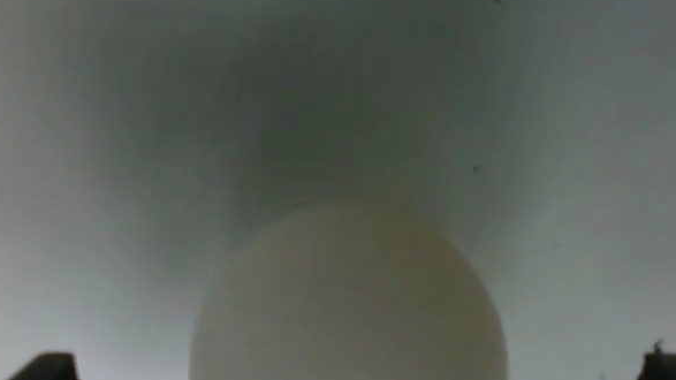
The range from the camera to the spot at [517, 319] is 0.145 meters.
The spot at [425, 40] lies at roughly 0.139 meters from the camera.
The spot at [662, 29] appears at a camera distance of 0.139 meters.
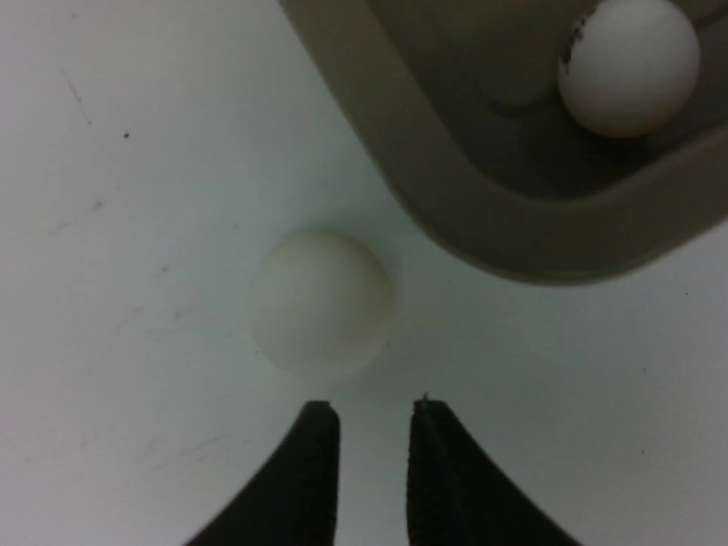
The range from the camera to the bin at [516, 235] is 0.123 meters.
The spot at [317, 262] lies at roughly 0.210 meters from the camera.
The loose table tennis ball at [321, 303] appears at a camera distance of 0.206 meters.
